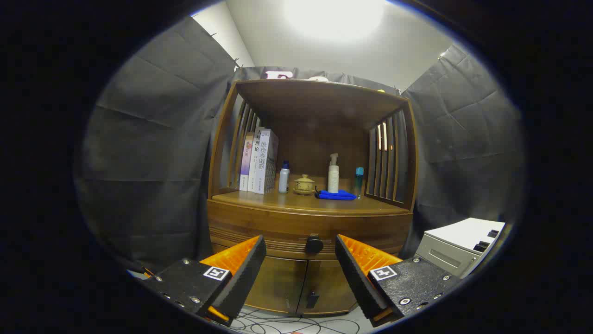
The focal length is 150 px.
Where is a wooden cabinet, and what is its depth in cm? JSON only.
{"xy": [223, 138], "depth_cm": 35.1}
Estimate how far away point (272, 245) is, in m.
0.311
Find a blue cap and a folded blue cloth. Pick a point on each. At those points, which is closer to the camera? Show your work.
Blue cap: at (285, 165), depth ≈ 56.5 cm
Folded blue cloth: at (335, 196), depth ≈ 50.8 cm
Comparison: 50.8 < 56.5
Closer to the camera: folded blue cloth
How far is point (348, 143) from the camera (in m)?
0.686
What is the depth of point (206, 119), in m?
0.889
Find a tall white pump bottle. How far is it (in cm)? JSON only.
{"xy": [332, 174], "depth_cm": 59.9}
